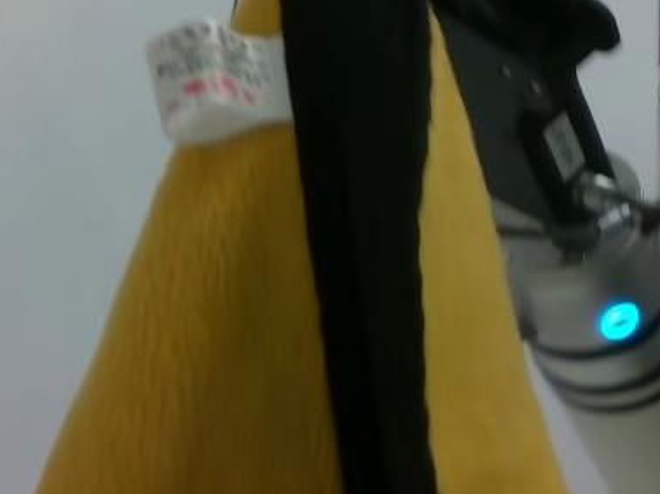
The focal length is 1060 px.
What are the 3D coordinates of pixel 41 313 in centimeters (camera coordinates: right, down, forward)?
(-19.9, 4.6, 72.2)

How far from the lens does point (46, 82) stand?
72.7cm

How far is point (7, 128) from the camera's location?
686 millimetres

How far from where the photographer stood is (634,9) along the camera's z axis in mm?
987

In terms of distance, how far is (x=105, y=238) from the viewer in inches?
31.61

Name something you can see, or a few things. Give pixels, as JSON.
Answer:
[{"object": "small white tag", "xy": [217, 81]}]

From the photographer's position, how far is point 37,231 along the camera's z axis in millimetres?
720

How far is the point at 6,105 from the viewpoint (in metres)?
0.684

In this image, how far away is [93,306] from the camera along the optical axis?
78.6 cm

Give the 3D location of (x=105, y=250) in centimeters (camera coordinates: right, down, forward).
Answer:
(-17.1, 0.3, 80.3)

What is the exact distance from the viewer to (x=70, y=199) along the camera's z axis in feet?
2.487
